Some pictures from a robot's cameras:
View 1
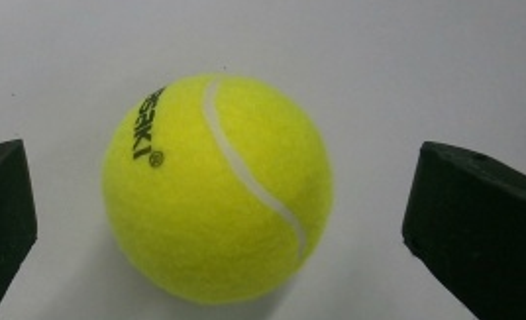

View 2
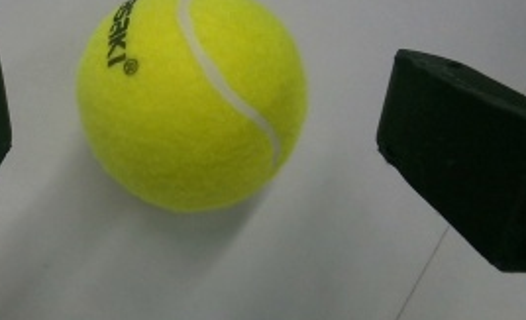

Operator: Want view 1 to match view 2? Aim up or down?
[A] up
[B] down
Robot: B
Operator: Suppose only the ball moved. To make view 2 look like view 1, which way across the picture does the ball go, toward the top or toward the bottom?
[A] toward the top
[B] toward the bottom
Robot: B
